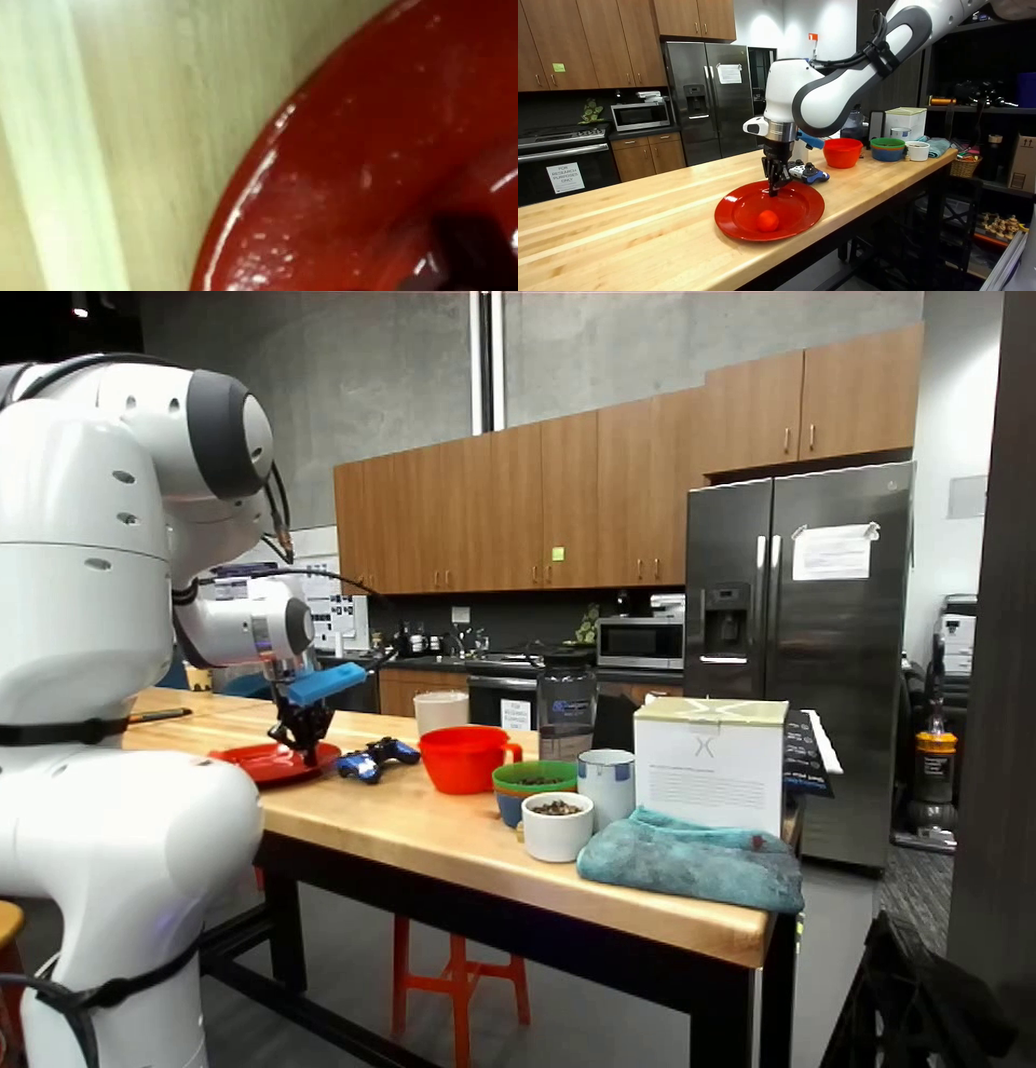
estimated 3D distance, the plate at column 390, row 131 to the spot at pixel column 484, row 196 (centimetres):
2.6
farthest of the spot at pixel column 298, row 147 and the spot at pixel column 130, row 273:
spot at pixel column 130, row 273
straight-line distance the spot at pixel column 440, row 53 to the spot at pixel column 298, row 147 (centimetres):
3.8
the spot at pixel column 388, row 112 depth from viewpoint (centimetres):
15.2
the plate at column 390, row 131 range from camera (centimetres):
15.3
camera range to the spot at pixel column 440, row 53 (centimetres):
14.4
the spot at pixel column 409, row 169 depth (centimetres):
15.6
